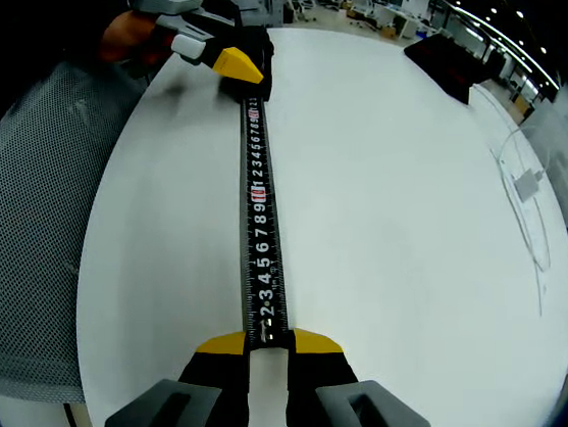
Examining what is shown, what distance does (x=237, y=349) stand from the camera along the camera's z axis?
3.12 inches

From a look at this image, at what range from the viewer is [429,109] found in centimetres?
25.3

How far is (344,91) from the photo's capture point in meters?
0.243

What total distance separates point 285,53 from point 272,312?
0.373 m

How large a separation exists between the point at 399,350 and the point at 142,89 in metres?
0.474

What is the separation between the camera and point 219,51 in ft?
0.516

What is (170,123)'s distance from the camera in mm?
211

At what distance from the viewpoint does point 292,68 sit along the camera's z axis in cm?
26.6

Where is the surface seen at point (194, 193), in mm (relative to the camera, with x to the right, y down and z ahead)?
(-74, -17, 167)

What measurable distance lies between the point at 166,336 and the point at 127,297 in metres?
0.045

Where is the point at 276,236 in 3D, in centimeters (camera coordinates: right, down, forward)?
(-0.4, 1.4, 13.2)

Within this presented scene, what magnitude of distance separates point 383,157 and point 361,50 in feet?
1.054

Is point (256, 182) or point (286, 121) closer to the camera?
point (256, 182)

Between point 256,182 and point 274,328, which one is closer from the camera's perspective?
point 274,328

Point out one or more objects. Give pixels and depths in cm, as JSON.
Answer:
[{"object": "blade", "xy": [258, 199], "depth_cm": 14.3}]

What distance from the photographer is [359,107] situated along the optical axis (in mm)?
229

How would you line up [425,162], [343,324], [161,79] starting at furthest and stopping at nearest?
[161,79] → [425,162] → [343,324]

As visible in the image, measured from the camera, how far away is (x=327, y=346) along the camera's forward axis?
0.083 metres
